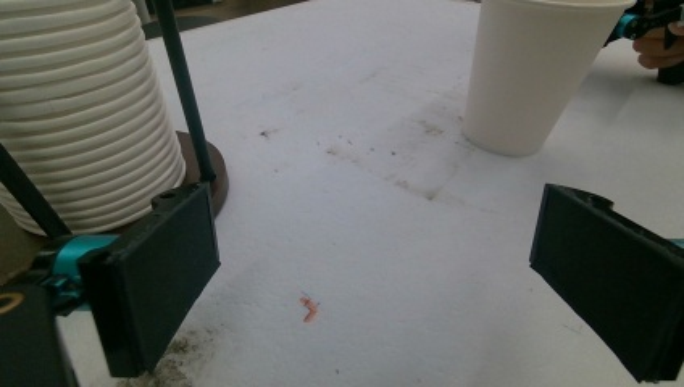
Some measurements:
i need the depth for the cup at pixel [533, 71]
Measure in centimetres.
roughly 18.4 cm
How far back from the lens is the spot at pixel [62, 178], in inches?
roughly 5.1 in
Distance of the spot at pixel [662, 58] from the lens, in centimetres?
roughly 30.9 cm
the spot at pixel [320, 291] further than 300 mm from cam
no
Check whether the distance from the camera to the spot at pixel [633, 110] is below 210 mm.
no
